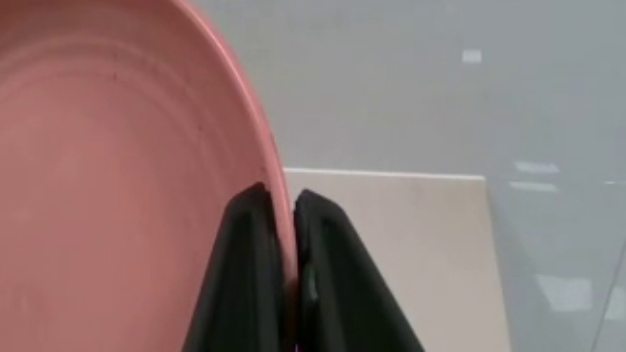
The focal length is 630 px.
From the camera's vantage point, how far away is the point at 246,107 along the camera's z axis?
12.9cm

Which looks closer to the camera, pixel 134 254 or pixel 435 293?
pixel 134 254

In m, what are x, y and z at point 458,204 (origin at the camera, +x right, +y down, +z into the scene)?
(0.128, 0.027, 0.588)

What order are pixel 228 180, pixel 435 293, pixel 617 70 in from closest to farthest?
pixel 228 180 → pixel 435 293 → pixel 617 70

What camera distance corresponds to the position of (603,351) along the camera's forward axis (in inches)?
33.36

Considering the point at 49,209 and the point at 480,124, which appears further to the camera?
the point at 480,124

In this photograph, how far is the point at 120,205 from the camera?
156 millimetres

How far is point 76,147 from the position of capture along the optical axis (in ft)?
0.538

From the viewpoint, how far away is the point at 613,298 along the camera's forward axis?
811 mm

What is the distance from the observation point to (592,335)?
83.9 centimetres

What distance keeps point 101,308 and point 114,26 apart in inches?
2.82

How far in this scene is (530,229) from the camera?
30.62 inches

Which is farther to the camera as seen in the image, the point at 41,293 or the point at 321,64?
the point at 321,64

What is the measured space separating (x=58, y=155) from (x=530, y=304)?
0.768 meters

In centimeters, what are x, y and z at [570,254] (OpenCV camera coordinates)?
(30.2, 9.5, 78.5)

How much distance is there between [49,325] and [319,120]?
60.5cm

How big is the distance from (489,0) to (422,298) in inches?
12.86

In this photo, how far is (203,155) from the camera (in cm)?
14.5

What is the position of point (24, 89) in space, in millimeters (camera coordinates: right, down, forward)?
(-82, -24, 172)

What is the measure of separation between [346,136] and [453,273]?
28.0 centimetres

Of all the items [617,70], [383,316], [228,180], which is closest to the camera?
[383,316]

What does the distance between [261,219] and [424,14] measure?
1.964ft

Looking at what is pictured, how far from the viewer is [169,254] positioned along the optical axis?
148mm
